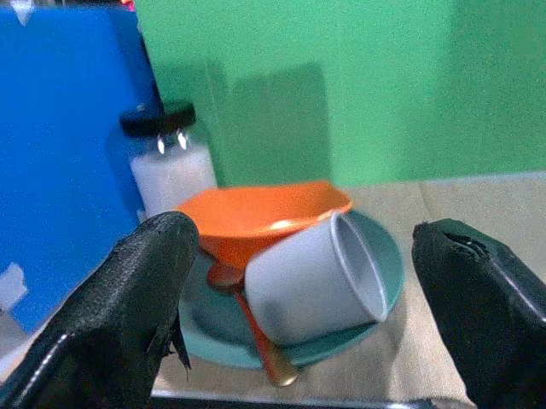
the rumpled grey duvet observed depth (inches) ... not in the image
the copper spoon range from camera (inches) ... 9.9
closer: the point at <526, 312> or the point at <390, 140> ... point at <526, 312>
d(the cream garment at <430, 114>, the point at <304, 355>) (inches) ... not in frame
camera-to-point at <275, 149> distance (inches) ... 19.8
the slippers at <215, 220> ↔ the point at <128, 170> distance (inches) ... not found
